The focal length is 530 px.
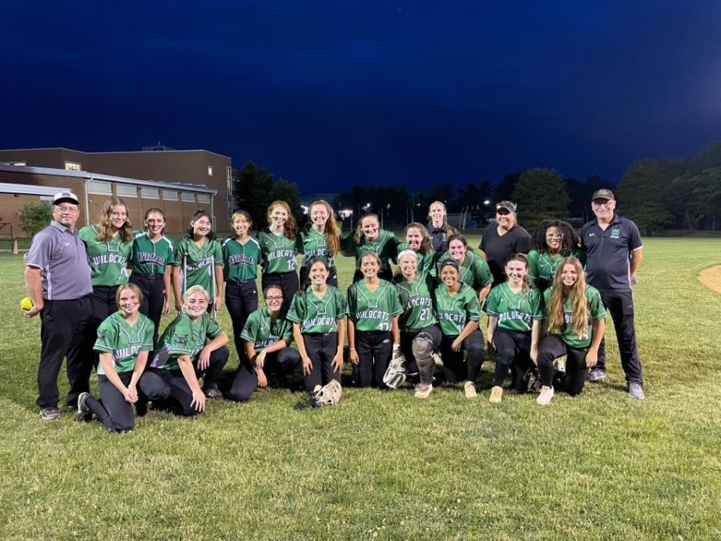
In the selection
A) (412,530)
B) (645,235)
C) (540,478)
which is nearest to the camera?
(412,530)

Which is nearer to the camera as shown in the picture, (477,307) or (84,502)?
(84,502)

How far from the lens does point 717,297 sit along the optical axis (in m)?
11.4

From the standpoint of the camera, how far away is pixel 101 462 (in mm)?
3420

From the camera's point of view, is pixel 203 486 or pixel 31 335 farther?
pixel 31 335

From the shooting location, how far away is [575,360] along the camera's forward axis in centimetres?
465

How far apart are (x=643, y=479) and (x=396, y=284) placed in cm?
281

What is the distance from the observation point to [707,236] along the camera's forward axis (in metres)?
52.6

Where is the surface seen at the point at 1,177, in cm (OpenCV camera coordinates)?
(-2343, -606, 3444)

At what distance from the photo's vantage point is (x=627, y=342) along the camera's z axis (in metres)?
4.85

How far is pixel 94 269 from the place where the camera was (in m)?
4.55

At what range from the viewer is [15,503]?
2.93 meters

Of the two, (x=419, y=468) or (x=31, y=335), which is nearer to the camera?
(x=419, y=468)

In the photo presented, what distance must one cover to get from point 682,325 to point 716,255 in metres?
18.6

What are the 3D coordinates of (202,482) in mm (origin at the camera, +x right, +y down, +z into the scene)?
(-943, 1261, 3148)

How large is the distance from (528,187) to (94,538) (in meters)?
76.2

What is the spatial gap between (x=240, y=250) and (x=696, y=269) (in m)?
16.7

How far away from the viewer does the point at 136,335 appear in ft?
13.9

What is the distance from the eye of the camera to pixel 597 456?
3.44 m

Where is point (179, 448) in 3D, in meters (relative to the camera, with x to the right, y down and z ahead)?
(-1.25, 1.22, 3.62)

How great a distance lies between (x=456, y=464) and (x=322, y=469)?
85 centimetres

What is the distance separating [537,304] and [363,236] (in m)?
1.96

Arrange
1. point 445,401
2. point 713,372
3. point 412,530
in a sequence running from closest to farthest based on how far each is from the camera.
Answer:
point 412,530, point 445,401, point 713,372
